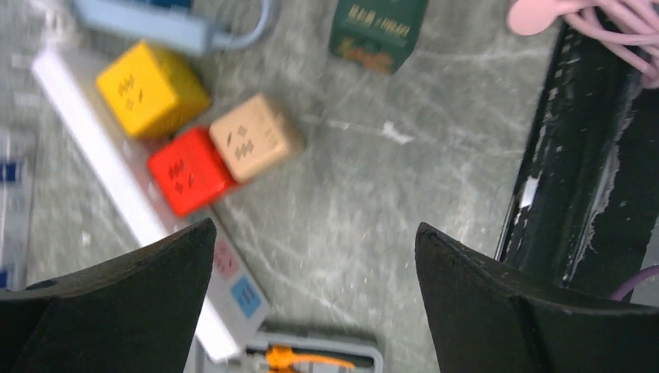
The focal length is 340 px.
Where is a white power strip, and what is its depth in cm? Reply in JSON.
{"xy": [67, 70], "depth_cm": 27.2}
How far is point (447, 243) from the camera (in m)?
0.11
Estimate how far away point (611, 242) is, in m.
0.31
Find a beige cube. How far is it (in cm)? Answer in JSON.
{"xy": [255, 135], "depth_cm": 28.0}
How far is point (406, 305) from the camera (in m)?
0.34
